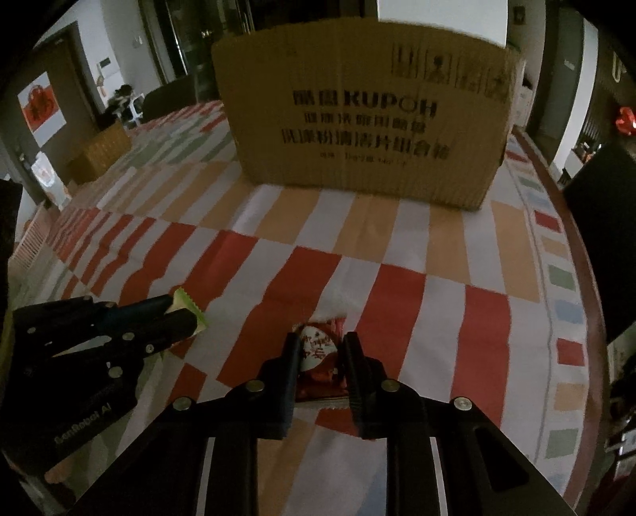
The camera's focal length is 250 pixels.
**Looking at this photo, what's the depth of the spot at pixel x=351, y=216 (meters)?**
0.201

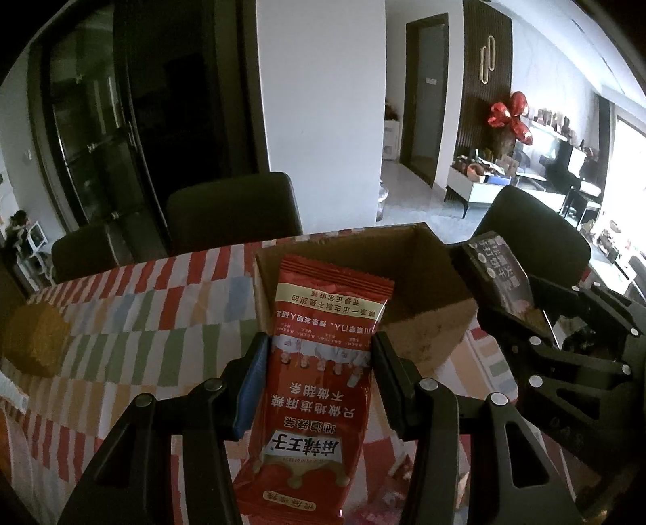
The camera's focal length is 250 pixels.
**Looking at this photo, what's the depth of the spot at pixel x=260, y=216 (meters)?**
0.630

